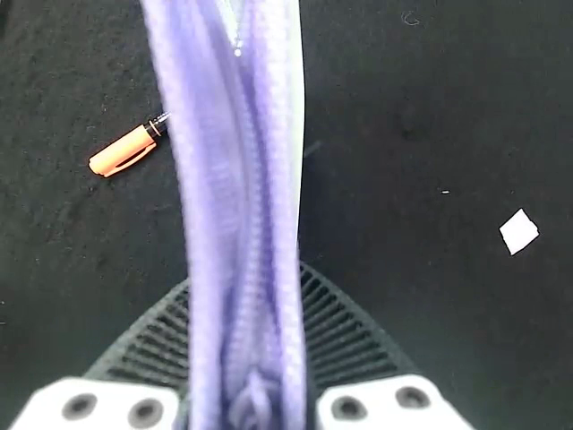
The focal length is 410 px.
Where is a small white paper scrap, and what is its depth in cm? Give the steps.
Location: (520, 231)
Opposite edges: (504, 242), (532, 220)
Size in the image = √((532 − 504)² + (242 − 220)²) = 36 px
True size ≈ 2.3 cm
Distance = focal length × true size / size in the image = 410 × 2.3 / 36 = 26.2 cm
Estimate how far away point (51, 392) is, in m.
0.076
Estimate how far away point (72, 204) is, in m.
0.247
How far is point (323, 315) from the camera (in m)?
0.102
